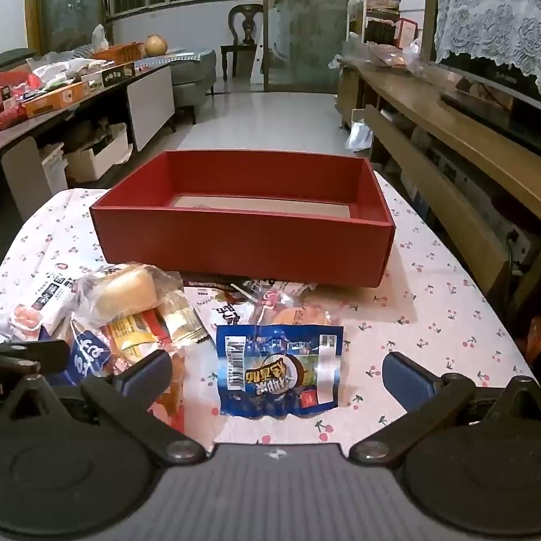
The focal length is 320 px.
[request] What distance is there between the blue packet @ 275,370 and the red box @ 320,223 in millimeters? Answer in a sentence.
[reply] Measured point to point, the blue packet @ 275,370 and the red box @ 320,223 are 121 millimetres apart.
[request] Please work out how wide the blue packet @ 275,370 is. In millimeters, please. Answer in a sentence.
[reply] In reality, the blue packet @ 275,370 is 89 millimetres wide.
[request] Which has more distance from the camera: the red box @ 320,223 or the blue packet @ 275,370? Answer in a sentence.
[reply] Of the blue packet @ 275,370 and the red box @ 320,223, the more remote from the camera is the red box.
